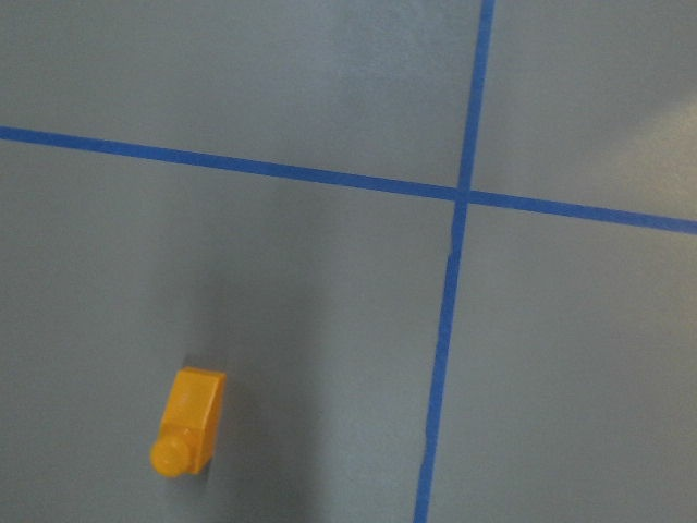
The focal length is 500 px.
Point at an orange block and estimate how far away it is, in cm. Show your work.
Location: (185, 446)
Endpoints: (178, 475), (197, 369)
Span in the image = √((197 - 178)² + (475 - 369)²) = 108 px
Actual span ≈ 7.2 cm
Distance = focal length · actual span / span in the image = 500 · 7.2 / 108 = 33.3 cm
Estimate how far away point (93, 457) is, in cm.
38.4
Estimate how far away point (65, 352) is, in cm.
38.7
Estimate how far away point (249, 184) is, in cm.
38.9
